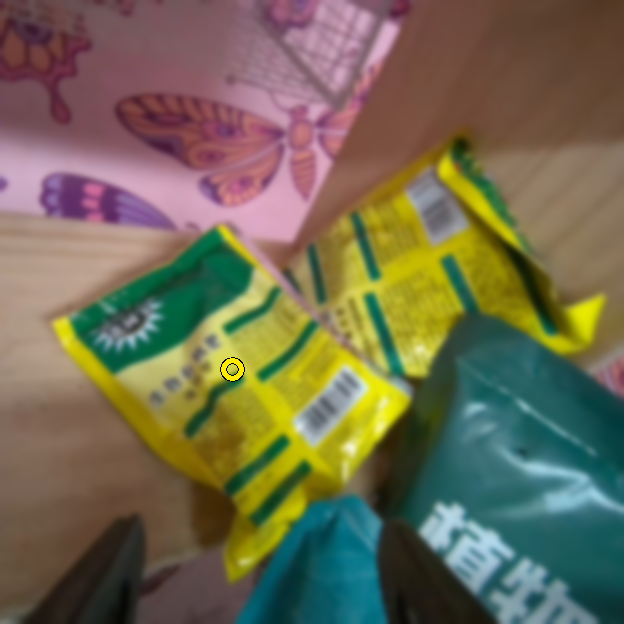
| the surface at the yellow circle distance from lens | 17.1 centimeters |
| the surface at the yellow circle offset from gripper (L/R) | left: 1.4 centimeters |
